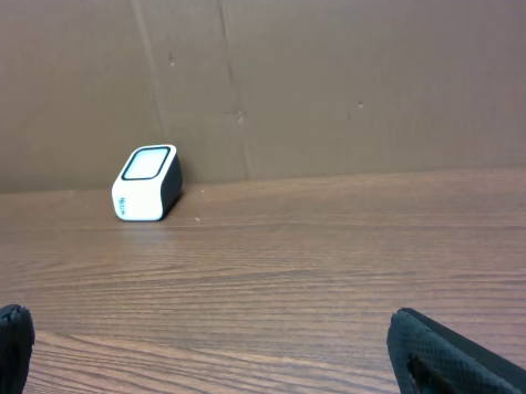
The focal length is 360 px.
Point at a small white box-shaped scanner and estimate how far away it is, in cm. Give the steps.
Position in the image: (146, 189)
Edge pixels: (114, 183), (182, 183)
Size in the image = 182 - 114 = 68 px
True size: about 11.3 cm
Distance from the camera = focal length * true size / size in the image = 360 * 11.3 / 68 = 59.8 cm
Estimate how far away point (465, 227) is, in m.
0.416
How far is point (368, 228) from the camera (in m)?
0.453
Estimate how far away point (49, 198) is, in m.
0.770
